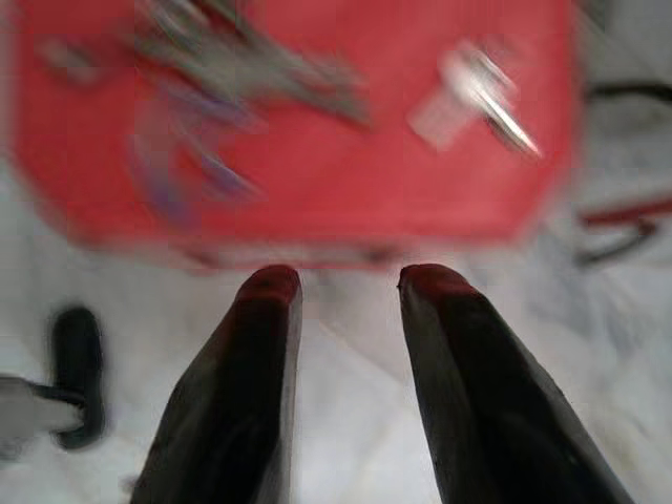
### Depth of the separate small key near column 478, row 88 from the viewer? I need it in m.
0.196 meters

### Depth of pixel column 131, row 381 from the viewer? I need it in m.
0.606 meters

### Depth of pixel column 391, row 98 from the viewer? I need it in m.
0.194 meters

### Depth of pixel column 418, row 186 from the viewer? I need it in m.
0.200 meters

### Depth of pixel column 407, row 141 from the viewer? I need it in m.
0.196 meters

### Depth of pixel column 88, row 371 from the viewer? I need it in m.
0.550 meters

